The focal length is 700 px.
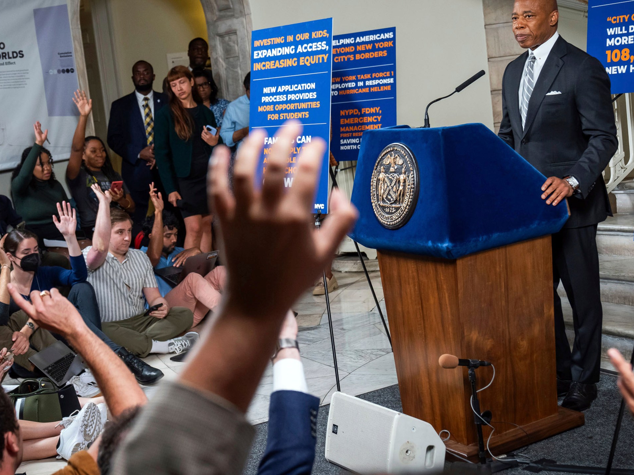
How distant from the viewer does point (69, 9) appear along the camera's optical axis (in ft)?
18.4

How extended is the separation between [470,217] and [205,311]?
9.20 ft

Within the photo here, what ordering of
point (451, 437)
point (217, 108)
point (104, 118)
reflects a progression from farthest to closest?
point (104, 118), point (217, 108), point (451, 437)

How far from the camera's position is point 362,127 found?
15.8ft

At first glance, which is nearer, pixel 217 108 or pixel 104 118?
pixel 217 108

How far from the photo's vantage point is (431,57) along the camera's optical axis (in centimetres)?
551

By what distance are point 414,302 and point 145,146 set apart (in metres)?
3.84

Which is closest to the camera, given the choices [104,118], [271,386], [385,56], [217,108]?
[271,386]

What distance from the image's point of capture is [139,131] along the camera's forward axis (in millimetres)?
5663

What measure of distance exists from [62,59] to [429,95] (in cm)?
295

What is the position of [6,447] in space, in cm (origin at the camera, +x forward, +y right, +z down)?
(168, -74, 50)

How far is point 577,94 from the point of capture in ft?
8.79

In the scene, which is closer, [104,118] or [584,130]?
[584,130]

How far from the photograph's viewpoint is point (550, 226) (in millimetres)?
2451

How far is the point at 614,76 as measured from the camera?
3891 millimetres

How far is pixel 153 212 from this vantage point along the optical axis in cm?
560

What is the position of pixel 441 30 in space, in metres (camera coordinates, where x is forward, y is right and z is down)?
(5.40, 0.97, -1.61)

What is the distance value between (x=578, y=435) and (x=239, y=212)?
250 cm

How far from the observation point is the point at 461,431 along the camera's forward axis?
2.36 metres

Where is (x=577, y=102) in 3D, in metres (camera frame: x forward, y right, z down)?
(2.69, 1.01, -0.53)

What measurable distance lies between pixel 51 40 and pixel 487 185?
14.6 ft

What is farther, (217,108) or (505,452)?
(217,108)

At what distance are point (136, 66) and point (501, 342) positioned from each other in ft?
13.9
